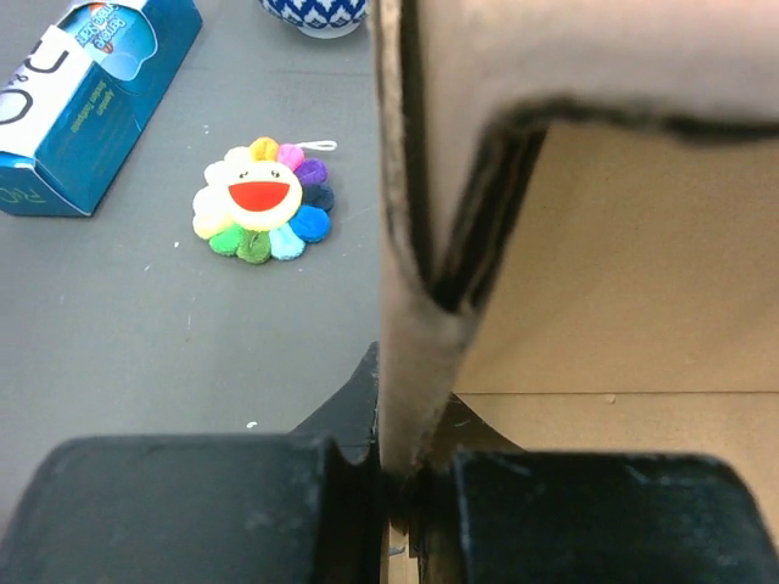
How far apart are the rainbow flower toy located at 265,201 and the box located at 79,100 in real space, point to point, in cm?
around 11.4 centimeters
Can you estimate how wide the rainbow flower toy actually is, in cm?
around 7.0 centimeters
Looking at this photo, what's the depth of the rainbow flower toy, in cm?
around 23.7 centimeters
